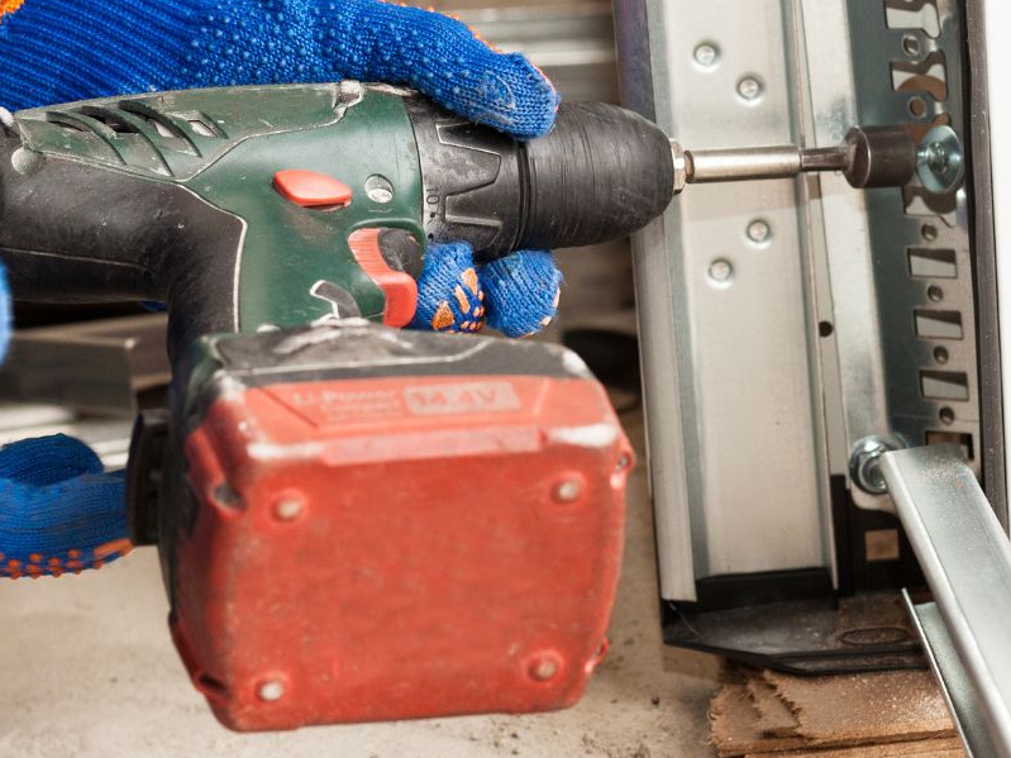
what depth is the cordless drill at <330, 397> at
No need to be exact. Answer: roughly 0.57 metres
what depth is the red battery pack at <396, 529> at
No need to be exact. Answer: roughly 0.57 metres
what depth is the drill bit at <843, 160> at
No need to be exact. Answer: roughly 0.81 metres
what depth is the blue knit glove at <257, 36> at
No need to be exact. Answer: roughly 0.77 metres
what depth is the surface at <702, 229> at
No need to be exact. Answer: roughly 0.83 metres
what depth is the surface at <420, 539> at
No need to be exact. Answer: roughly 0.57 metres
